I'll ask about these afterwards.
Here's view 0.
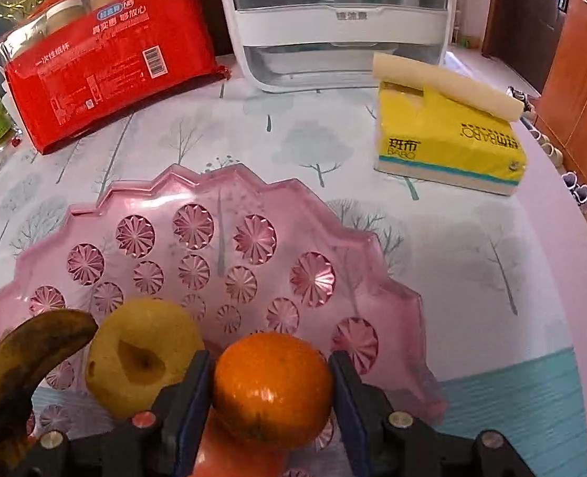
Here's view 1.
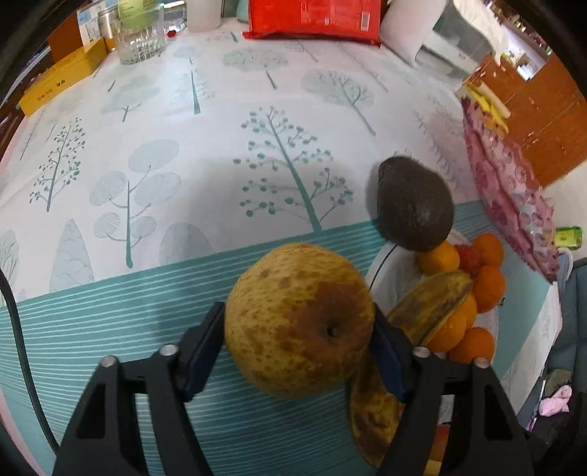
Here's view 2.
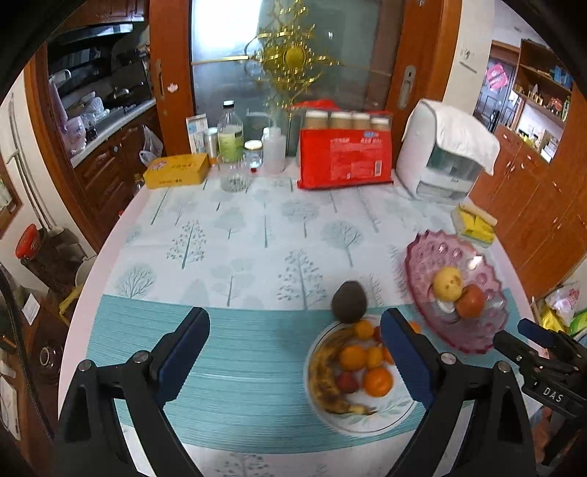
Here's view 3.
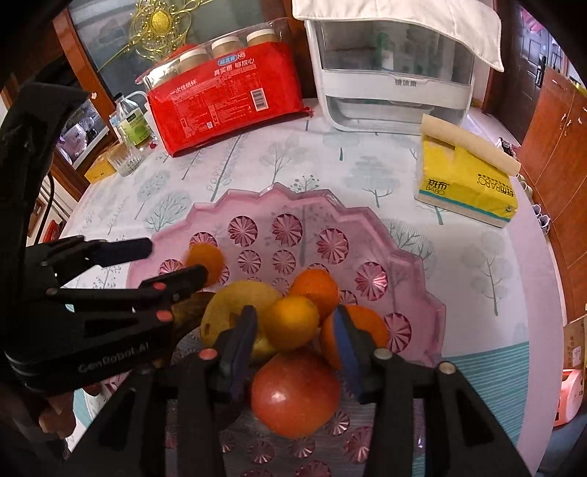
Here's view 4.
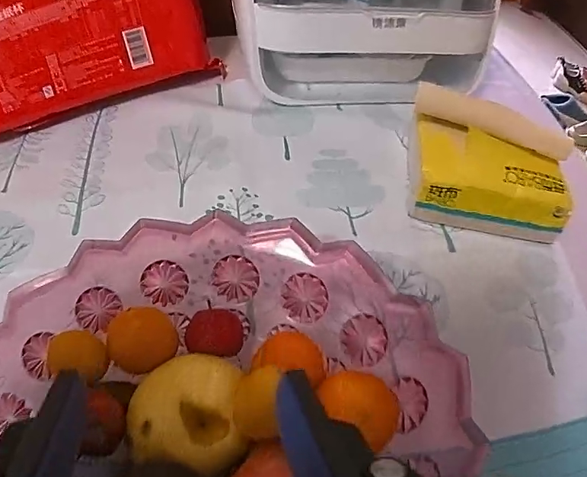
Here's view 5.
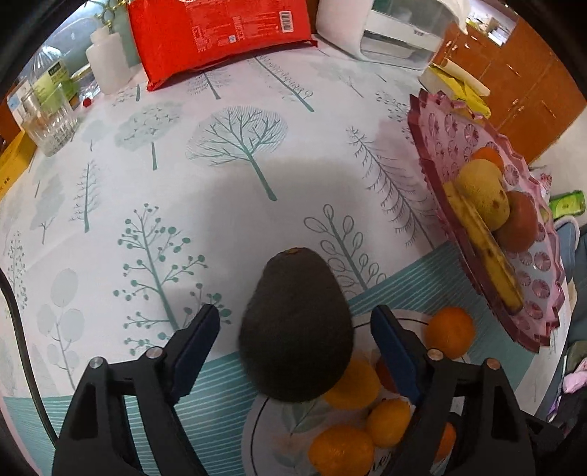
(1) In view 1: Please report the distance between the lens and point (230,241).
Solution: 13.6 centimeters
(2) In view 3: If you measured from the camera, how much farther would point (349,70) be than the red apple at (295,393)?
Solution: 10.7 centimeters
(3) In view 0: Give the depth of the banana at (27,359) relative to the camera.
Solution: 11.7 centimeters
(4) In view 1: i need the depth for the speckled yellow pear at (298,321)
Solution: 7.4 centimeters
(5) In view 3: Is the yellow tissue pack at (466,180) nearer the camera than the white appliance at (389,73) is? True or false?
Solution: true
